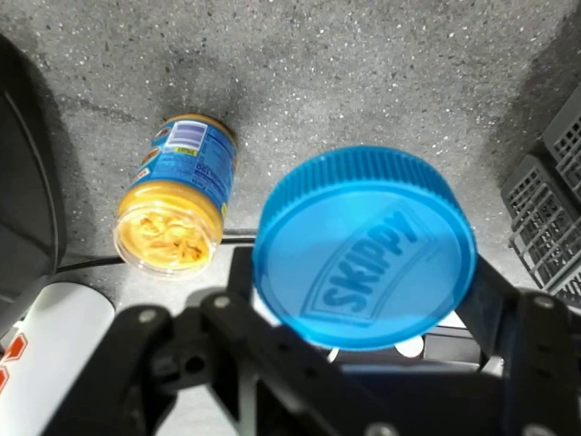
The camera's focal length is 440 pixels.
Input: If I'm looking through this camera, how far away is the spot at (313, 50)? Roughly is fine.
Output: 33 cm.
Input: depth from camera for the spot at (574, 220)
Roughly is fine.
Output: 32 cm.
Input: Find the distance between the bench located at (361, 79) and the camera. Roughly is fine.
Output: 34 cm.
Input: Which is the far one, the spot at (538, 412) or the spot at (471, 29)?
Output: The spot at (471, 29).
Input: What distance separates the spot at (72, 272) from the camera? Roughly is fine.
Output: 50 cm.
